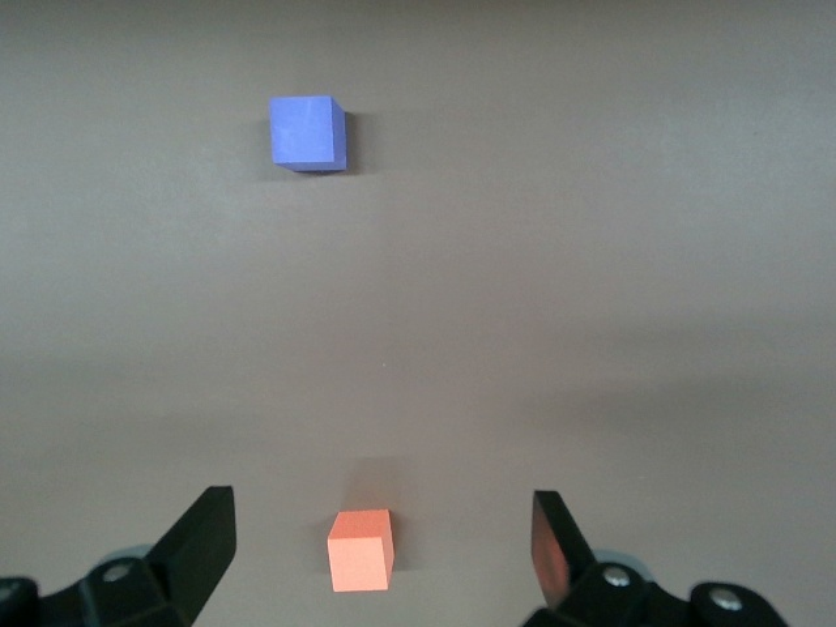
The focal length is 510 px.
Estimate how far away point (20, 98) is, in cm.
54.4
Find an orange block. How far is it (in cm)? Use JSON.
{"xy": [359, 550], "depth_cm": 54.3}
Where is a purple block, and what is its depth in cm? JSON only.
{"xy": [310, 131], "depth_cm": 47.4}
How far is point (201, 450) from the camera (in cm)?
59.7
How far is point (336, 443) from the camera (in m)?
0.587
